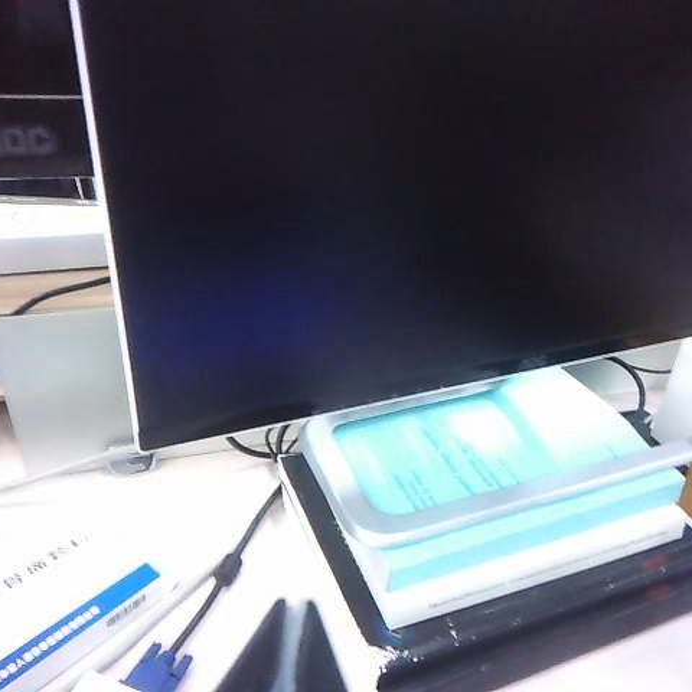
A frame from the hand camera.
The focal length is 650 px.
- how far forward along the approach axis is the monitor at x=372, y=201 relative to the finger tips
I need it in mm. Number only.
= 276
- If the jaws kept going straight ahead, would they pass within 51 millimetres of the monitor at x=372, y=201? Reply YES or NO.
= YES
